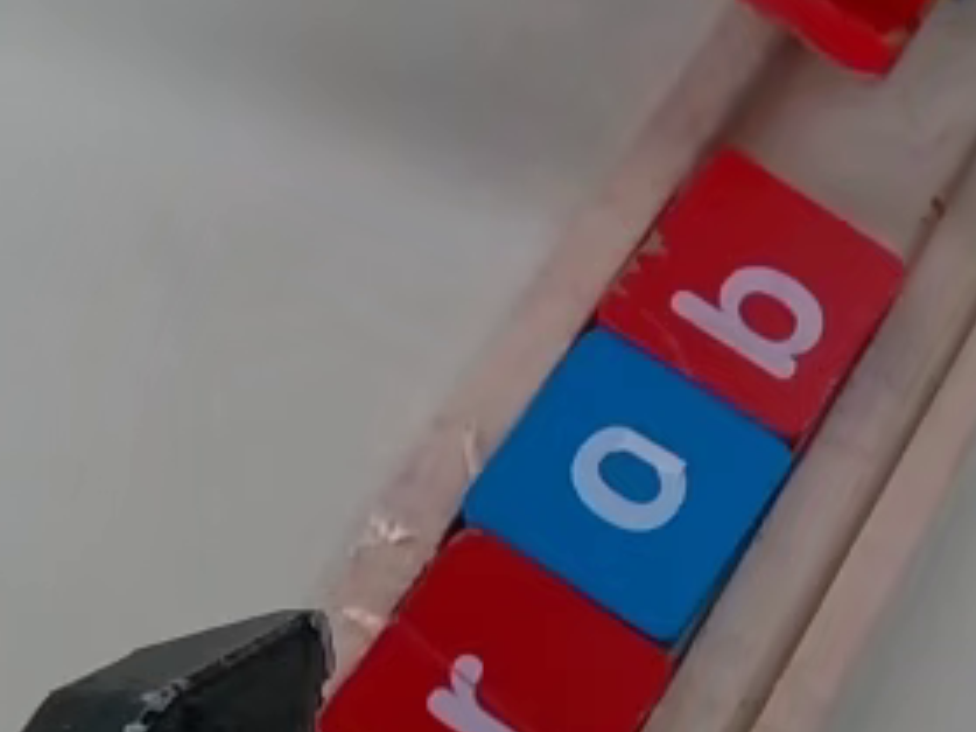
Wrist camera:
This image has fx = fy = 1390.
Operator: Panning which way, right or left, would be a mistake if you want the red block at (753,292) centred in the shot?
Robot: left
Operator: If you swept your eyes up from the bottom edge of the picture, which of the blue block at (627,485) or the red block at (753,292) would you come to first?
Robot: the blue block
